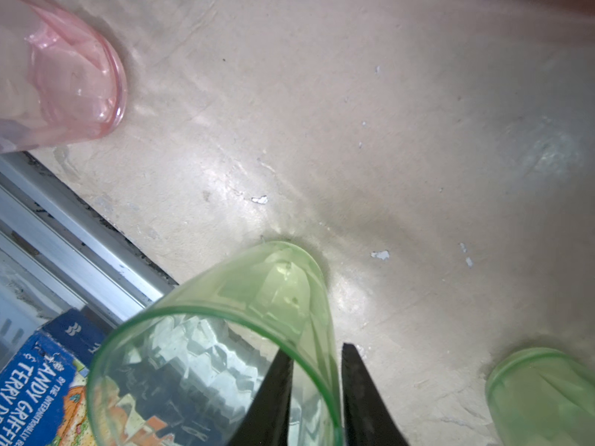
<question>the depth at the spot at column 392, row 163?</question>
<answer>5.5 inches</answer>
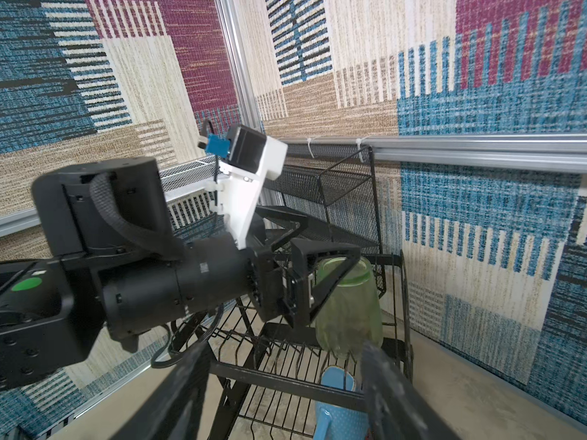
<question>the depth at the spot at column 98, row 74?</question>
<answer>19.2 inches</answer>
